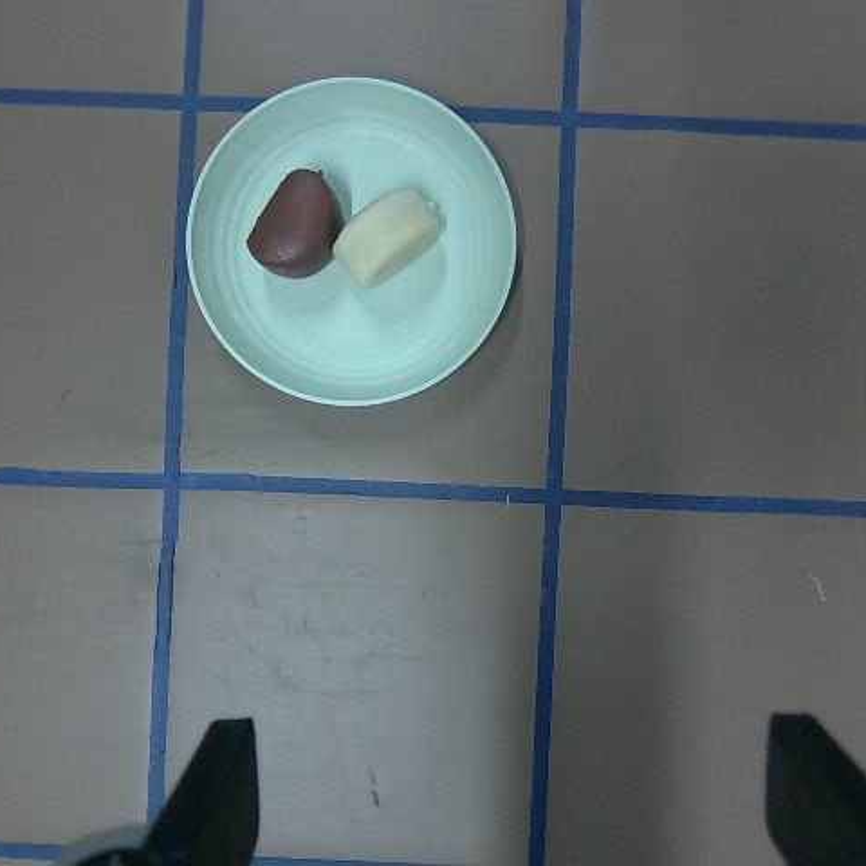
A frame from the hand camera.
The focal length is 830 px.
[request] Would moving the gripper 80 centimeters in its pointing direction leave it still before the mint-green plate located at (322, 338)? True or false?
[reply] false
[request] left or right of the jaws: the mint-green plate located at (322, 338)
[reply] Should be left.
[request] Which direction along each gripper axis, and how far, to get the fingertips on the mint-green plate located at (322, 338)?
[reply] The gripper should go 8.8 centimeters left, 8.0 centimeters up and 37.6 centimeters forward.
